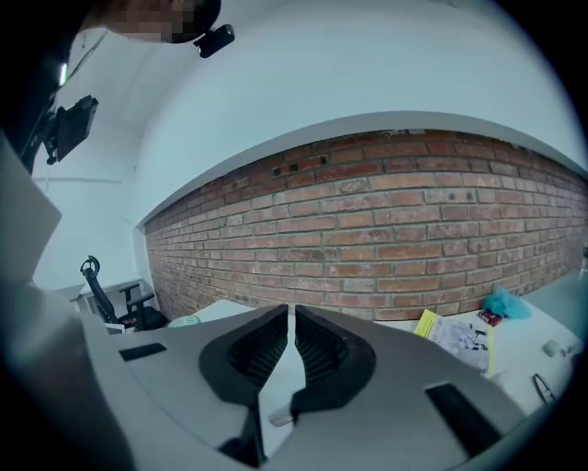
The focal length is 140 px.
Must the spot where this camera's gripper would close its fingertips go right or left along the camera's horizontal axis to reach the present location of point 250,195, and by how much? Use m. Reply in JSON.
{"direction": "left", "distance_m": 0.178}

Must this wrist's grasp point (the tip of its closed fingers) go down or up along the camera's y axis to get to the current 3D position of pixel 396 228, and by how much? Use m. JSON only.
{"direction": "up", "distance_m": 0.088}

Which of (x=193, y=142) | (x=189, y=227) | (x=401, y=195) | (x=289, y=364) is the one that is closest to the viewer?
(x=289, y=364)

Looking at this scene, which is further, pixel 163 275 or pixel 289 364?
pixel 163 275

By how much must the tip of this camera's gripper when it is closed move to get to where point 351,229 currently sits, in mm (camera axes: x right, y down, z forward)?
(215, -86, 343)

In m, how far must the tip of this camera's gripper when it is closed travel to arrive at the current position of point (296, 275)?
0.45

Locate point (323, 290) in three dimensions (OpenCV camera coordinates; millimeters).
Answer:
(127, 195, 503)

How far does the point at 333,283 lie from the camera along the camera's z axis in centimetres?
48.7

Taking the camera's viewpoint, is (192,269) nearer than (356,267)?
No

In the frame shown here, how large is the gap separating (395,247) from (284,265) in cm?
41.7

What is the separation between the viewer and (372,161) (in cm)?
39.7

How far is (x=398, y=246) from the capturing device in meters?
0.39

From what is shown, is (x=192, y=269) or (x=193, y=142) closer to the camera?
(x=193, y=142)

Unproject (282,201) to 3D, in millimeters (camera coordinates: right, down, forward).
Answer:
(-33, -150, 546)

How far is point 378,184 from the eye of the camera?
398 mm

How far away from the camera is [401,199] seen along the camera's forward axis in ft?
1.22

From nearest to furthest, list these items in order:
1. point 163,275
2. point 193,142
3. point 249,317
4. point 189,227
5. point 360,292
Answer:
point 249,317 < point 360,292 < point 193,142 < point 189,227 < point 163,275

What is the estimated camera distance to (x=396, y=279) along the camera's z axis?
0.40 m

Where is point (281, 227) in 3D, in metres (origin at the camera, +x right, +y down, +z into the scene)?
(-0.037, -0.046, 0.556)

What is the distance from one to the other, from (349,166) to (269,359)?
0.53 meters

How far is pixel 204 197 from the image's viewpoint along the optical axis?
75.5 centimetres

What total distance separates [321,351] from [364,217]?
0.45 metres

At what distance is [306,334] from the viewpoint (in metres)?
0.09

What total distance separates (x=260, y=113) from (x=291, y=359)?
2.683 ft

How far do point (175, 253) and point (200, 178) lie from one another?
2.600 feet

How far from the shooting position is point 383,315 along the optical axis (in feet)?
1.36

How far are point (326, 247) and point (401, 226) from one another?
265 millimetres
